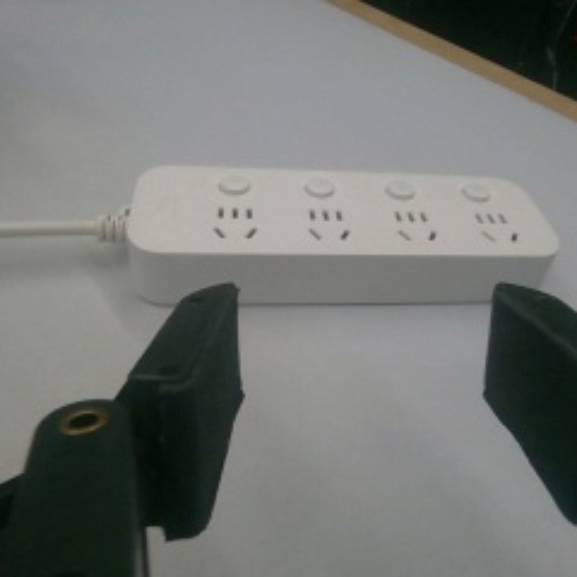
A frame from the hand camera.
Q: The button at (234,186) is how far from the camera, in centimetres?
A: 24.6
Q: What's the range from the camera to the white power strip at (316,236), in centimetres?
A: 22.7
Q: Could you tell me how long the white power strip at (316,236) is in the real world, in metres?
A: 0.194
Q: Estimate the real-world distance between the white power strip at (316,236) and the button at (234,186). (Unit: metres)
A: 0.049
